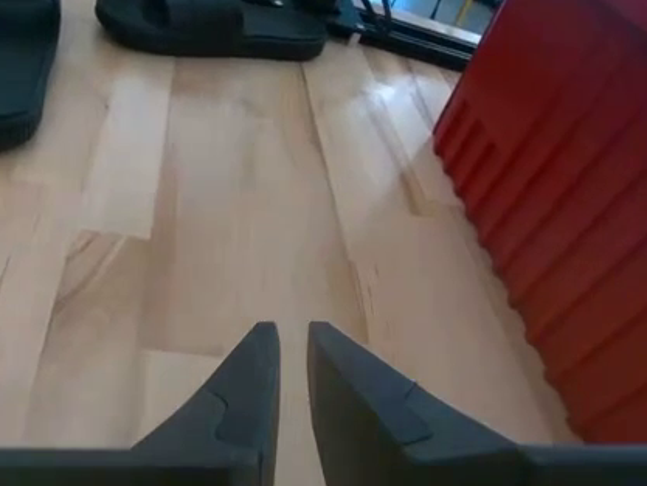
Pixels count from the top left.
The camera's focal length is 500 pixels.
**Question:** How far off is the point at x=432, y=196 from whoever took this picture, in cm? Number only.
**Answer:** 46.1

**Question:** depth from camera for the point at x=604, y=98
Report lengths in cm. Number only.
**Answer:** 33.2

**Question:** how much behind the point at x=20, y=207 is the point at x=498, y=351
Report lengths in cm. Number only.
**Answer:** 7.5

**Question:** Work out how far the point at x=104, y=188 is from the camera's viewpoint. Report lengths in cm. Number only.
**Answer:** 31.4

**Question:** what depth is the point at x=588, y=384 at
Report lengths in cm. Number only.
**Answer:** 32.1

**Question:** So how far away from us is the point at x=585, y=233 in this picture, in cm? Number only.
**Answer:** 33.5

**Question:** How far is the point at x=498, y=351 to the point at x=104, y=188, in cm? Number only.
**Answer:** 28.2

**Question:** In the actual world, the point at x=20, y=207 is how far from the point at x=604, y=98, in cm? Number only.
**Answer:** 35.8

